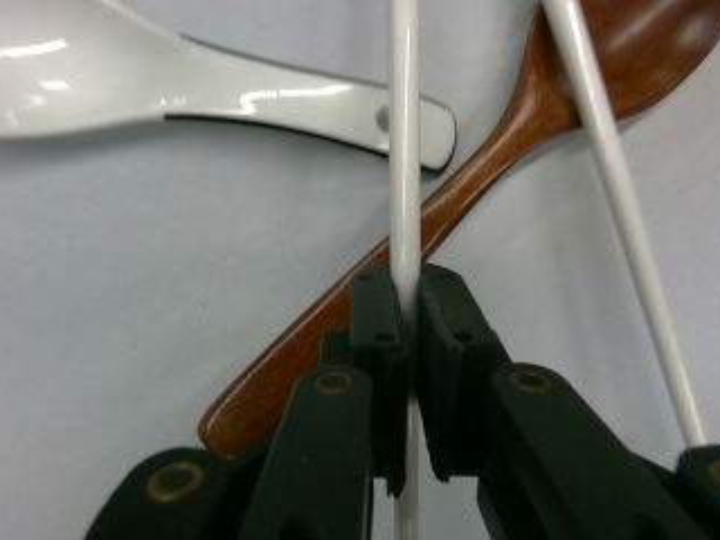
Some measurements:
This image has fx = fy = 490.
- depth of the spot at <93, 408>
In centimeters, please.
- About 11.6 centimeters.
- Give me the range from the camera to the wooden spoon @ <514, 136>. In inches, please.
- 4.6 inches, roughly.
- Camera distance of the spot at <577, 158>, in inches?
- 5.1 inches or so.
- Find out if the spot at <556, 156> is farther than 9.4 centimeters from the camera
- Yep.
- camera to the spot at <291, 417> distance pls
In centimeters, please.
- About 6.3 centimeters.
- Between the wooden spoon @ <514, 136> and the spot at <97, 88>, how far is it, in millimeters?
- Roughly 99 millimeters in a straight line.
